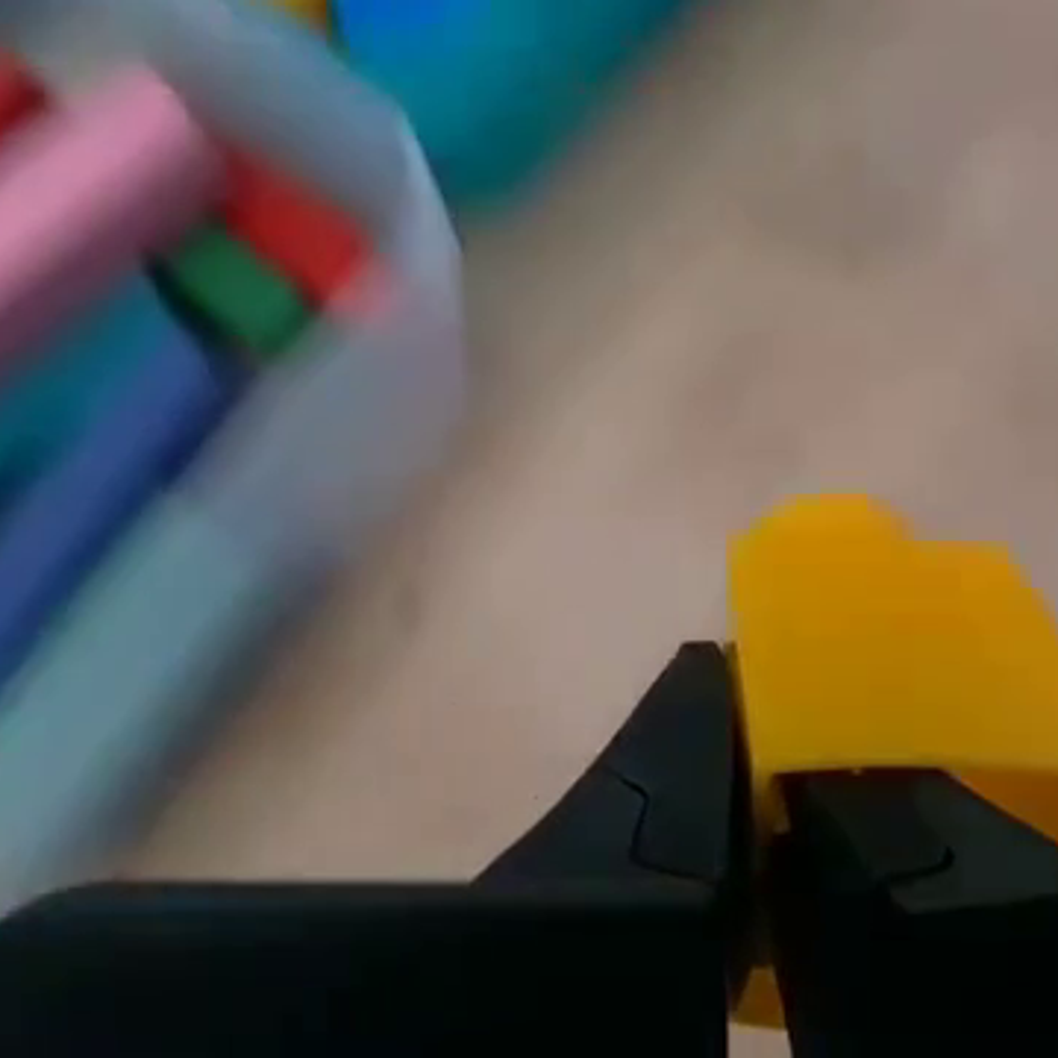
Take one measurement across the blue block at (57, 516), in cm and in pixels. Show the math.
Real size ≈ 1.6 cm
Edge pixels: (24, 489), (101, 553)
Apparent size = √((101 - 24)² + (553 - 489)²) = 100 px
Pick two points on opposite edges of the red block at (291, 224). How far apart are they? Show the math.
Real size ≈ 3.2 cm
Edge pixels: (226, 169), (351, 276)
Apparent size = √((351 - 226)² + (276 - 169)²) = 165 px
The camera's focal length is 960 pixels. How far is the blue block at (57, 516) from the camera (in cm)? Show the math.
Depth = focal length × real size / apparent size = 960 × 1.6 / 100 = 15.4 cm
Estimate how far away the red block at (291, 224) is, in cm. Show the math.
Depth = focal length × real size / apparent size = 960 × 3.2 / 165 = 18.6 cm
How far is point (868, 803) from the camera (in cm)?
6.9
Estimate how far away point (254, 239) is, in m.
0.178
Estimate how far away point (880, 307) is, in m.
0.198
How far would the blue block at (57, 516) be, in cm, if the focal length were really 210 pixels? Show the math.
Depth = focal length × real size / apparent size = 210 × 1.6 / 100 = 3.4 cm
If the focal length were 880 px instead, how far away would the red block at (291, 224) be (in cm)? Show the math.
Depth = focal length × real size / apparent size = 880 × 3.2 / 165 = 17.1 cm
